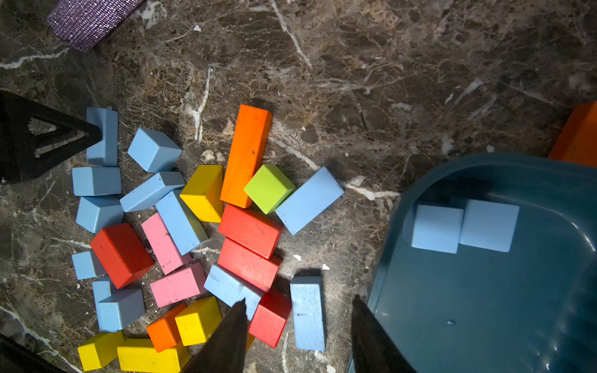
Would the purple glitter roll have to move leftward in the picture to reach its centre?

No.

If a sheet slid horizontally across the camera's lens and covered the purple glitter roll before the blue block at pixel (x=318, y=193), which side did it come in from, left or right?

Left.

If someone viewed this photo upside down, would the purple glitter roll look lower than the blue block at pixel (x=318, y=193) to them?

Yes.

